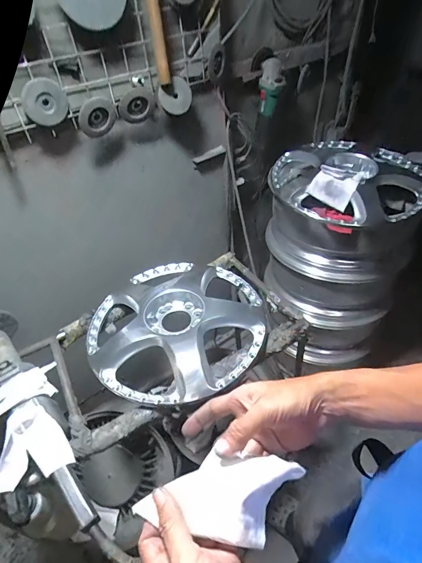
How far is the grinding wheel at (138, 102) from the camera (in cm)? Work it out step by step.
Edges: (137, 85), (137, 123)
Actual span ≈ 9.6 cm
Span in pixels = 123 - 85 = 38 px
Focal length ≈ 330 px
Depth = focal length · actual span / span in pixels = 330 · 9.6 / 38 = 83.4 cm
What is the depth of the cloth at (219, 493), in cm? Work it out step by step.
Edges: (131, 509), (265, 542)
Actual span ≈ 14.2 cm
Span in pixels = √((265 - 131)² + (542 - 509)²) = 138 px
Depth = focal length · actual span / span in pixels = 330 · 14.2 / 138 = 34.0 cm
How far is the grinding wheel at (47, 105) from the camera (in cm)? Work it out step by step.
Edges: (44, 77), (44, 127)
Actual span ≈ 10.9 cm
Span in pixels = 127 - 77 = 50 px
Depth = focal length · actual span / span in pixels = 330 · 10.9 / 50 = 71.9 cm
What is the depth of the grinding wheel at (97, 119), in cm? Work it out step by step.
Edges: (97, 96), (97, 137)
Actual span ≈ 10.1 cm
Span in pixels = 137 - 96 = 41 px
Depth = focal length · actual span / span in pixels = 330 · 10.1 / 41 = 81.3 cm
